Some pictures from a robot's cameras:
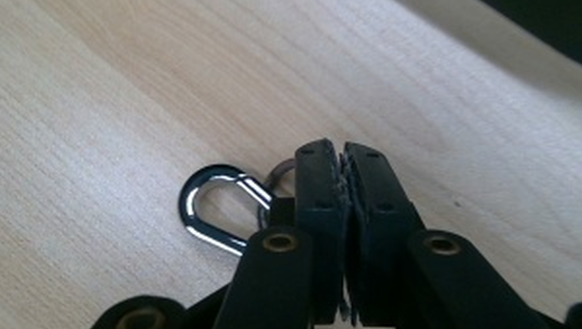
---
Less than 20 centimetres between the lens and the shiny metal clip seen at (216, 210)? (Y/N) Y
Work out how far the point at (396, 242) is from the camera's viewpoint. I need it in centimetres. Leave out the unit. 7.7
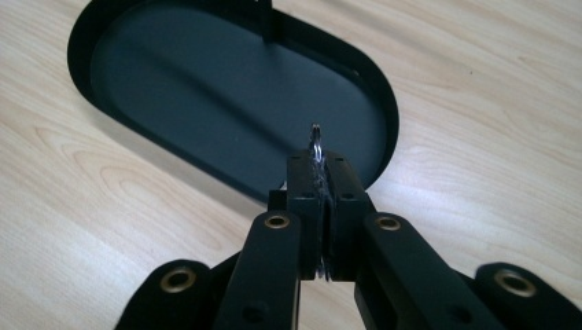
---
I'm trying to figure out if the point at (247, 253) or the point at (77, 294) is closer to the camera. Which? point at (247, 253)
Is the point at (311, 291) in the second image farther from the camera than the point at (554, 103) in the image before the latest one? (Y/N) Y
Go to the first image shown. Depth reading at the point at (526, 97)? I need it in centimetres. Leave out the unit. 12.4
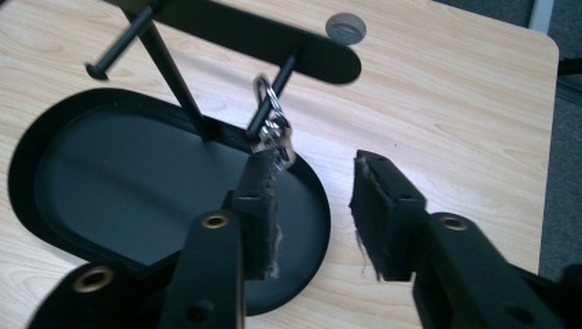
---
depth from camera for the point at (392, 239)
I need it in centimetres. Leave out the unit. 7.6
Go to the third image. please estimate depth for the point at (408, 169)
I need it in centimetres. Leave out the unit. 30.4
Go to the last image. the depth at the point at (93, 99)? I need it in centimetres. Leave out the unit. 31.0
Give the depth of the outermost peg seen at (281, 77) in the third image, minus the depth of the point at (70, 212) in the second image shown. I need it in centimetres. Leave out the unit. -13.5
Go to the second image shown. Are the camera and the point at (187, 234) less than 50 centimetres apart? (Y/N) Y
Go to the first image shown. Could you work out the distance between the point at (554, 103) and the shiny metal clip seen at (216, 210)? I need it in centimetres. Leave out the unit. 10.7
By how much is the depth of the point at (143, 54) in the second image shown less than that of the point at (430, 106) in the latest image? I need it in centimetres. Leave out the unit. 4.3
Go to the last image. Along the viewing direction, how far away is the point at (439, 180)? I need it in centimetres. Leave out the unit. 30.1
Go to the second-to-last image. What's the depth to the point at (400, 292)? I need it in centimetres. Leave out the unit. 5.5
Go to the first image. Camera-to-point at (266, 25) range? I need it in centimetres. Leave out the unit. 13.6
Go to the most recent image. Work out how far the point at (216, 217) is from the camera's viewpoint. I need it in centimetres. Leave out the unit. 7.3
